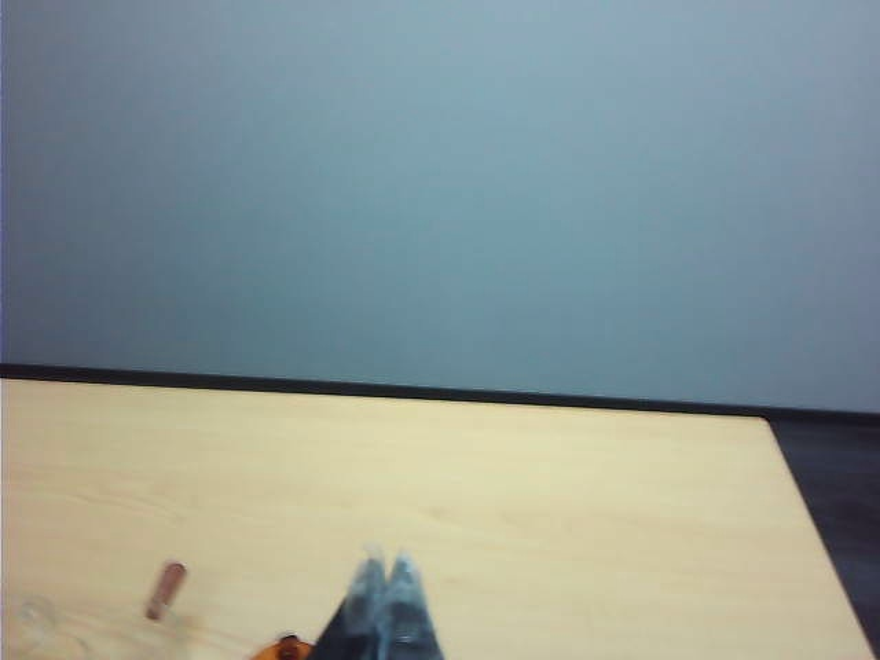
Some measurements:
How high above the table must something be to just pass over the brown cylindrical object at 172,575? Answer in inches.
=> 1.7
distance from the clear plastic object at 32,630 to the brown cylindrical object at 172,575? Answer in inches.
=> 5.2
